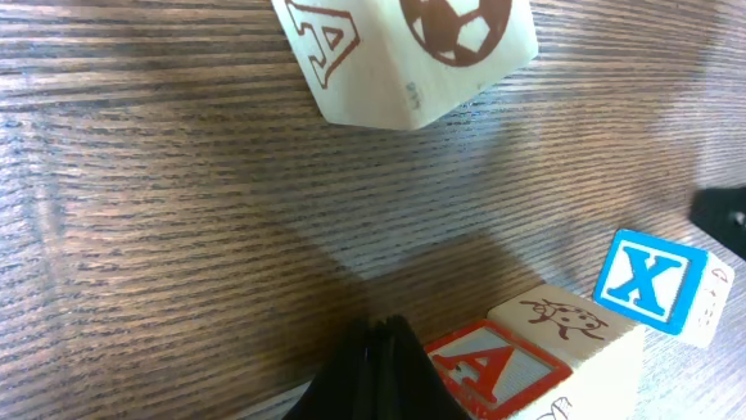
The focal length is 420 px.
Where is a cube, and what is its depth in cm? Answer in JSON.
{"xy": [410, 27], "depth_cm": 5.5}
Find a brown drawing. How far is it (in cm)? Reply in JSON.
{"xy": [573, 317], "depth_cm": 11.7}
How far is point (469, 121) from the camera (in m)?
0.105
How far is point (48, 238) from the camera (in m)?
0.063
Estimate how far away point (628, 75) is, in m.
0.141
